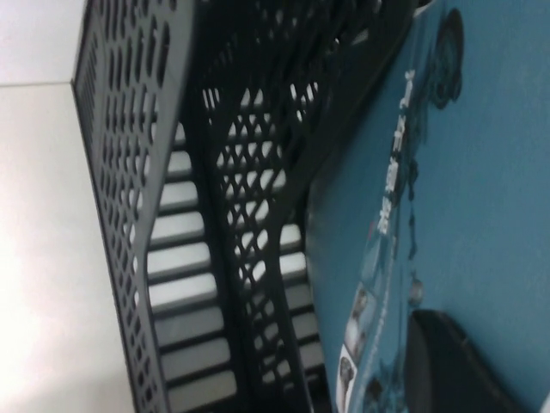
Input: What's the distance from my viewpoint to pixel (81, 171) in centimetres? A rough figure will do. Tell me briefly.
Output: I'd estimate 40 cm.
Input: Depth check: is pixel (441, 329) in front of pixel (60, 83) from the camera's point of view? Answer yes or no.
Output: yes
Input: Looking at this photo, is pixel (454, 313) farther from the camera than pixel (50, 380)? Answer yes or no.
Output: no
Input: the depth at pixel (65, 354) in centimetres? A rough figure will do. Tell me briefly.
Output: That's 38 cm.
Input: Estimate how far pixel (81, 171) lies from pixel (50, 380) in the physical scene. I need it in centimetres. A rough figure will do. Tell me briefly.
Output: Best guess: 15 cm.
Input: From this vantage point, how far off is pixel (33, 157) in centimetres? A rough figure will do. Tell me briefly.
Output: It's roughly 39 cm from the lens.
